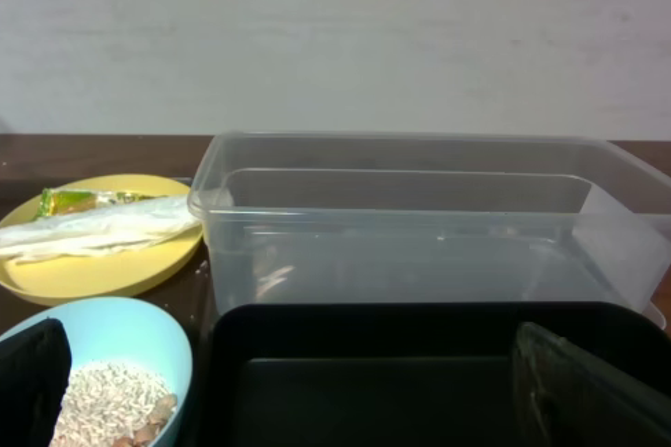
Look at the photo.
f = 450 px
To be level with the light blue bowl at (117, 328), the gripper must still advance 0.152 m.
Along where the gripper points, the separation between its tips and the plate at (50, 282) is 0.223 m.
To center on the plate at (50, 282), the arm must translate left.
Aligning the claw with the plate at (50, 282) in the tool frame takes 0.189 m left and 0.139 m down.
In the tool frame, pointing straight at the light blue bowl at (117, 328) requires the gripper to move down.
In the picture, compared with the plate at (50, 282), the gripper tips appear lower.
